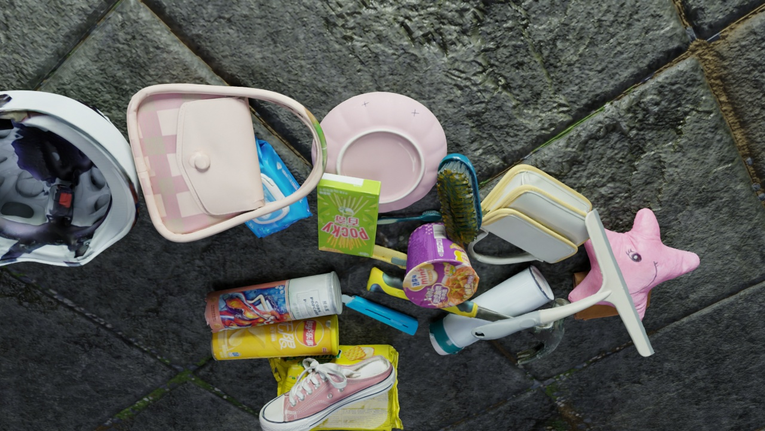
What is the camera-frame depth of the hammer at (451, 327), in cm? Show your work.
Edge pixels: (367, 289), (550, 286)
Real size parallel to the image plane ≈ 29.9 cm
Size in the image = √((550 − 367)² + (289 − 286)²) = 183 px
Focal length ≈ 550 px
Distance from the camera = focal length × real size / size in the image = 550 × 29.9 / 183 = 89.9 cm
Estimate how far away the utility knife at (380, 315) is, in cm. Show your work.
Edge pixels: (341, 296), (417, 328)
Real size parallel to the image plane ≈ 14.5 cm
Size in the image = √((417 − 341)² + (328 − 296)²) = 82 px
Distance from the camera = focal length × real size / size in the image = 550 × 14.5 / 82 = 97.3 cm
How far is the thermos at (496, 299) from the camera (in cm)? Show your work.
Edge pixels: (431, 343), (546, 281)
Real size parallel to the image plane ≈ 22.5 cm
Size in the image = √((546 − 431)² + (343 − 281)²) = 131 px
Distance from the camera = focal length × real size / size in the image = 550 × 22.5 / 131 = 94.5 cm
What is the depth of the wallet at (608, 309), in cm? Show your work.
Edge pixels: (574, 274), (650, 304)
Real size parallel to the image plane ≈ 14.2 cm
Size in the image = √((650 − 574)² + (304 − 274)²) = 82 px
Distance from the camera = focal length × real size / size in the image = 550 × 14.2 / 82 = 95.2 cm
